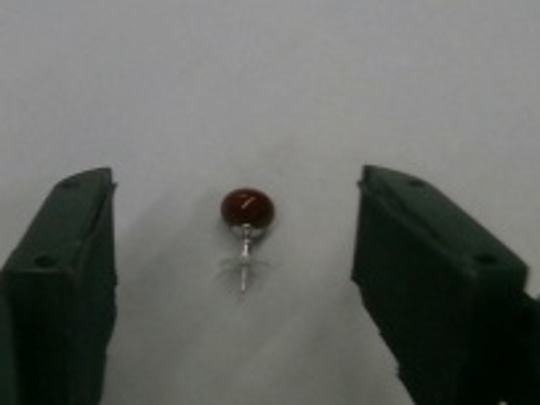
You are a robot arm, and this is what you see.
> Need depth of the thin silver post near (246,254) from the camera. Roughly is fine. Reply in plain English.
12cm, roughly.
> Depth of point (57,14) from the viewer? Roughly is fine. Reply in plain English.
Looks like 14cm.
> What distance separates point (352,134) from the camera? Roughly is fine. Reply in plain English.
Roughly 14cm.
